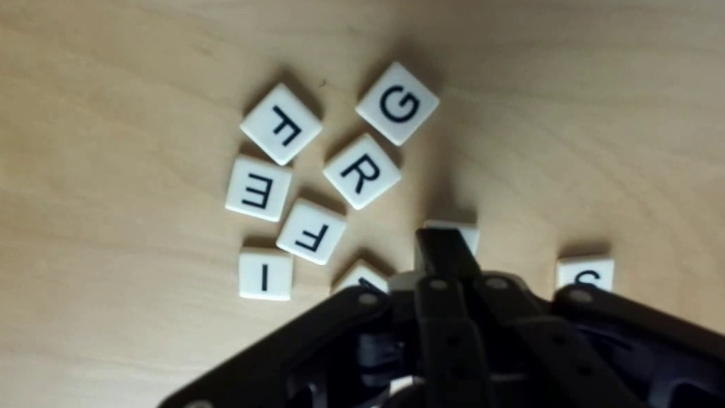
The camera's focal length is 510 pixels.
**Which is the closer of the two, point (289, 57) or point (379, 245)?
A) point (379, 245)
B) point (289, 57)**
B

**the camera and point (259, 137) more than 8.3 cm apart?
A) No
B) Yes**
B

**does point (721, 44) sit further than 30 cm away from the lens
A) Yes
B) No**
B

